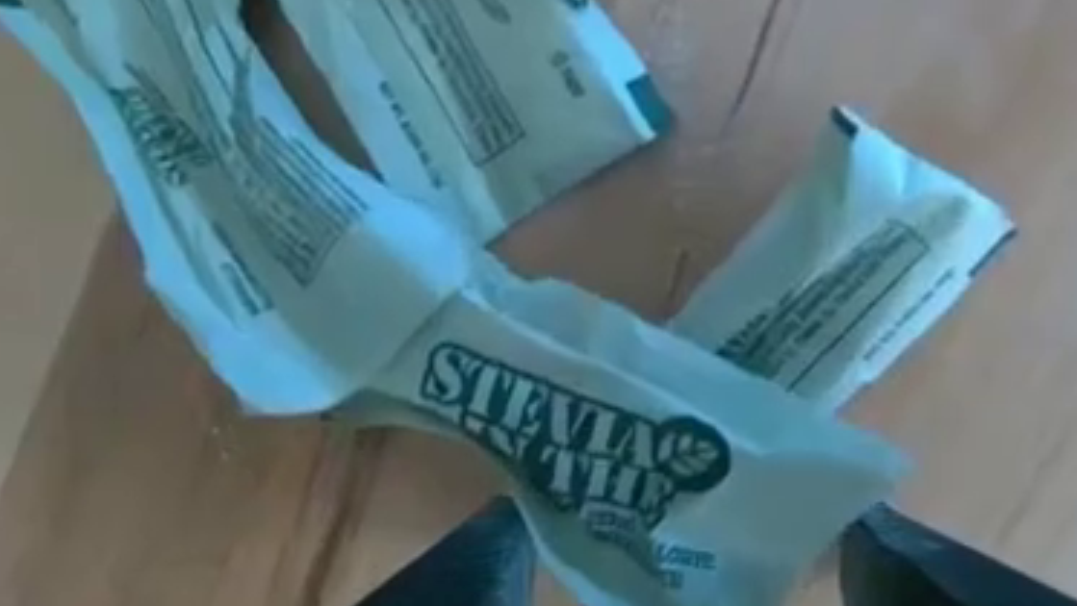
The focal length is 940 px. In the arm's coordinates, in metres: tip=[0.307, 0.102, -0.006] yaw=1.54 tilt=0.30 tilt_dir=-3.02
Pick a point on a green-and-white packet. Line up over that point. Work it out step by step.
Green-and-white packet: at (347, 310)
Spot straight below the gripper: (698, 535)
Error right in the picture: about -0.036 m
Error up in the picture: about 0.026 m
Picture right, in the arm's axes = (cos(yaw), sin(yaw)) = (cos(1.54), sin(1.54)) = (0.031, 1.000)
Picture up, in the arm's axes = (-sin(yaw), cos(yaw)) = (-1.000, 0.031)
Move = error right * picture right + error up * picture up = -0.036 * (0.031, 1.000) + 0.026 * (-1.000, 0.031) = (-0.027, -0.035) m
Goal = tip + move = (0.307, 0.102) + (-0.027, -0.035) = (0.280, 0.067) m
Length of the move = sqrt((-0.027)^2 + (-0.035)^2) = 0.044 m
Lined up to begin with (within 0.02 m)? 0.044 >= 0.02, so no
